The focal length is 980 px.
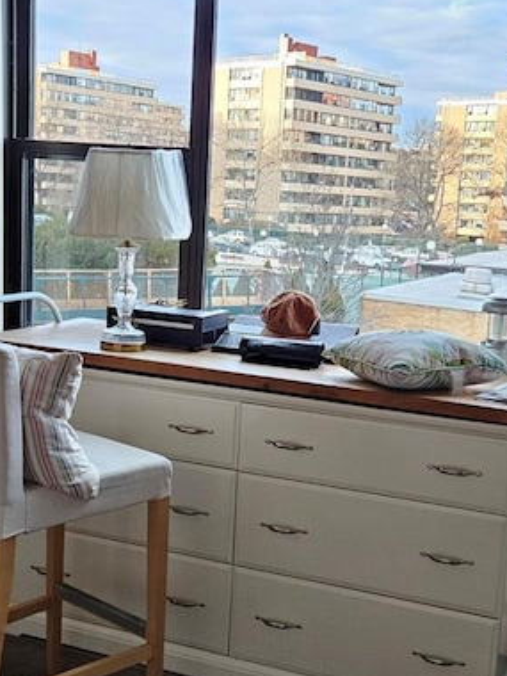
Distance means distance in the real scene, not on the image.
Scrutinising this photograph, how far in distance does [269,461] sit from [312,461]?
122mm

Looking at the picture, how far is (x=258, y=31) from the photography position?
10.8 feet

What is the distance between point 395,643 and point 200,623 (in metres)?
0.57

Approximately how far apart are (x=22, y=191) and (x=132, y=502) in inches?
67.0

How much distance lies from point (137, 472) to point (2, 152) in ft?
5.67

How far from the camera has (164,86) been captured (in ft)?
11.3

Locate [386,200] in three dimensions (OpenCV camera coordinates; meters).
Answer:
(0.43, -0.44, 3.18)

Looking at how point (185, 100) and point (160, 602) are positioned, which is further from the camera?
point (185, 100)

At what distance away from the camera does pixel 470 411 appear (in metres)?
2.35

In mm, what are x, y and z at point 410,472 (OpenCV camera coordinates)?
(393, 338, 2445)

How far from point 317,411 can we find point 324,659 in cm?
67

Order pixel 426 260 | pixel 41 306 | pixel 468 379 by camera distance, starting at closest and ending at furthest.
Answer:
pixel 468 379
pixel 426 260
pixel 41 306

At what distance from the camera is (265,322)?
9.79 ft

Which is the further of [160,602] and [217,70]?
[217,70]

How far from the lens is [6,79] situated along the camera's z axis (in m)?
3.62

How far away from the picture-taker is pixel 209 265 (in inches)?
136

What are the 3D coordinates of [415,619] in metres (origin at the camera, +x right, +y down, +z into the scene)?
(0.41, 0.72, 2.48)

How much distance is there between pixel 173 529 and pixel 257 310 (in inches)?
37.3

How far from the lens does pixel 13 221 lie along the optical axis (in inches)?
145

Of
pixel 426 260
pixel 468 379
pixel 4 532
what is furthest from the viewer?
pixel 426 260

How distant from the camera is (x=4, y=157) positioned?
363 centimetres

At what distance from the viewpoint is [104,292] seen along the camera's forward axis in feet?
11.9

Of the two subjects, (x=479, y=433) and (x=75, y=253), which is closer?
(x=479, y=433)
